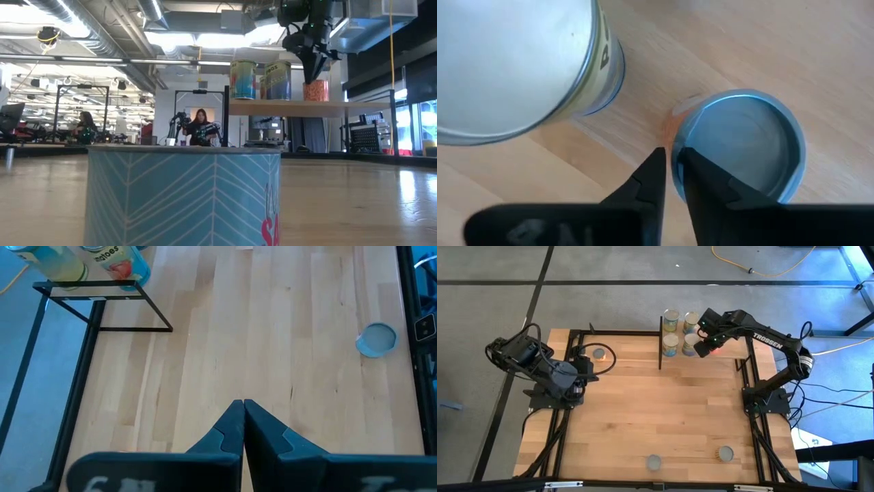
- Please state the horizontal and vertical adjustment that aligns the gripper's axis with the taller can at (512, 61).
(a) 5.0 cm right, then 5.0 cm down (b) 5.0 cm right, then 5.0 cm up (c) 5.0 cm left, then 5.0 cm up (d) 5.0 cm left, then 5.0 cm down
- c
